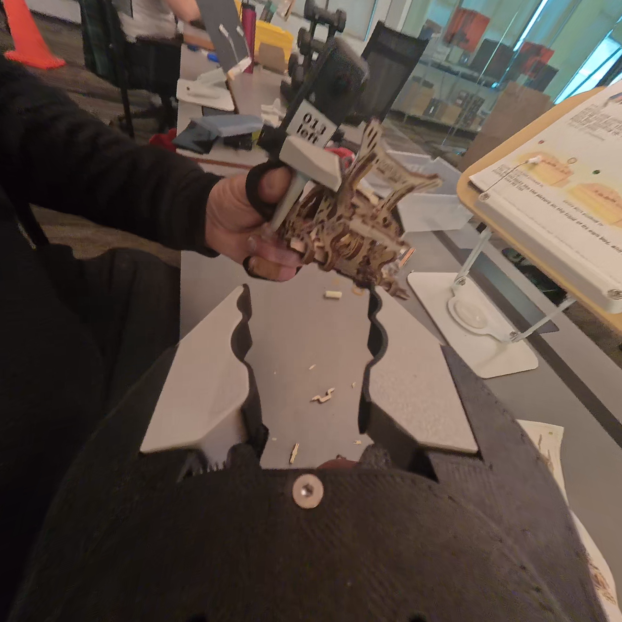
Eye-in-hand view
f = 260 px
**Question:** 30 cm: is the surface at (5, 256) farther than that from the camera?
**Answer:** nope

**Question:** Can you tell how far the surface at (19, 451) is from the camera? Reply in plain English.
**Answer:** 16.9 cm.

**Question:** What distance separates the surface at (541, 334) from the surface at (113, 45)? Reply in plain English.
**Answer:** ~215.3 cm

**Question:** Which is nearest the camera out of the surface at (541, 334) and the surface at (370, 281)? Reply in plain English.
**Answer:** Going with the surface at (370, 281).

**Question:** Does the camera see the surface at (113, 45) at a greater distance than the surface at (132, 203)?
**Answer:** yep

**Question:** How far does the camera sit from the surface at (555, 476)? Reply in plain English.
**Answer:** About 30.4 cm.

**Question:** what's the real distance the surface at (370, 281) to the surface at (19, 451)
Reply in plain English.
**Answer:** The distance is about 25.0 cm.

